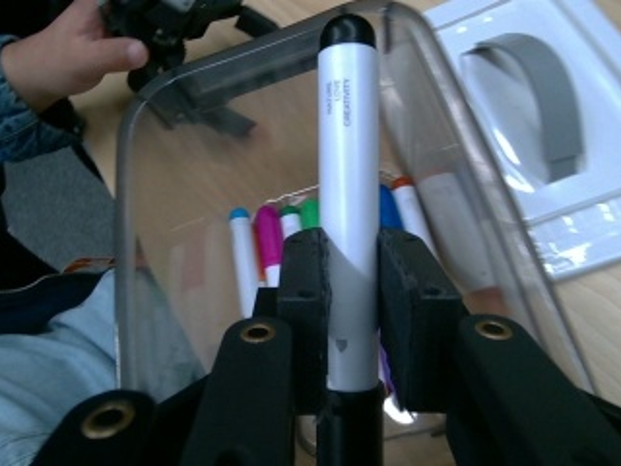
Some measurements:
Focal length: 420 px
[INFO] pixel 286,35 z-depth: 22 cm
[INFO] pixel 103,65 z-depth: 31 cm
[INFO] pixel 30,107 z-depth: 35 cm
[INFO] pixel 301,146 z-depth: 34 cm
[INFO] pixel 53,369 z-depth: 33 cm
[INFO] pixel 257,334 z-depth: 7 cm
